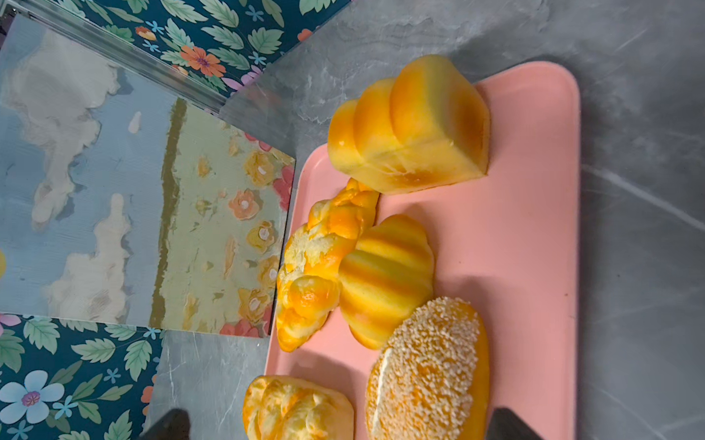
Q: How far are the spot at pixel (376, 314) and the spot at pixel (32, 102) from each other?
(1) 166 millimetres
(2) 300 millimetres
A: 2
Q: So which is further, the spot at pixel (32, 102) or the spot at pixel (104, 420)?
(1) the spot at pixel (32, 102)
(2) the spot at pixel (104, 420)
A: 2
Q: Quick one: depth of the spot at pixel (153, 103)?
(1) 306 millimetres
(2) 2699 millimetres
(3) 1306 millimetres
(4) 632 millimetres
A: 1
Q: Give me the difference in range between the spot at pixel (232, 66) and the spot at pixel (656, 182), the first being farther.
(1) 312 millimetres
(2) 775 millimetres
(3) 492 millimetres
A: 3
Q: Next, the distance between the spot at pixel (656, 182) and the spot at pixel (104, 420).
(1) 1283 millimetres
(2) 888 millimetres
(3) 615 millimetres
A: 2
